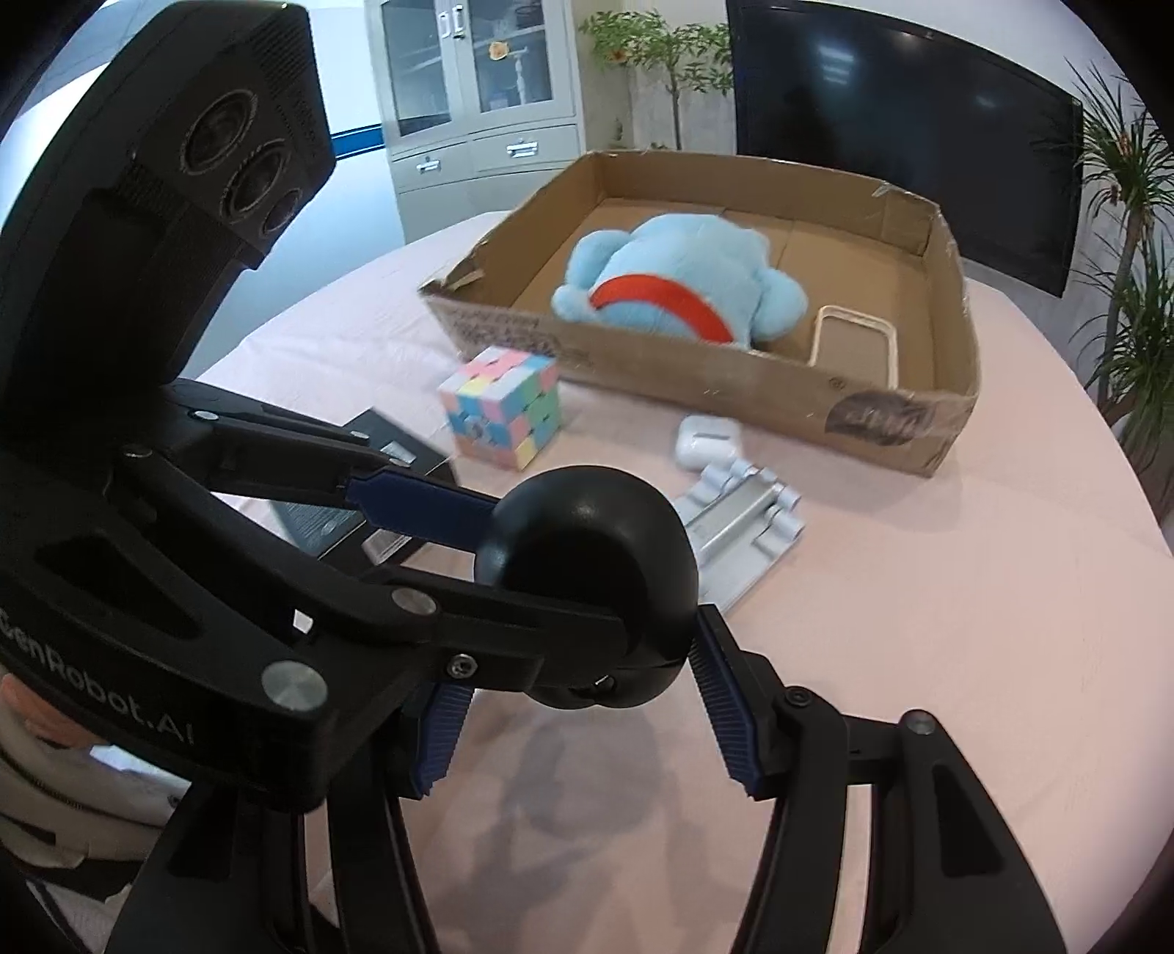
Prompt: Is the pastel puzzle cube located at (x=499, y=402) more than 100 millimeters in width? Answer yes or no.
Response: no

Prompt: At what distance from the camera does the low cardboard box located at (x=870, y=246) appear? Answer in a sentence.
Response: The estimated depth of the low cardboard box located at (x=870, y=246) from the camera is 37.6 centimeters.

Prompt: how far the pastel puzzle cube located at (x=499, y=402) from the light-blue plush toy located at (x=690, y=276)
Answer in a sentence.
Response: The pastel puzzle cube located at (x=499, y=402) and the light-blue plush toy located at (x=690, y=276) sit about 14.3 centimeters from each other.

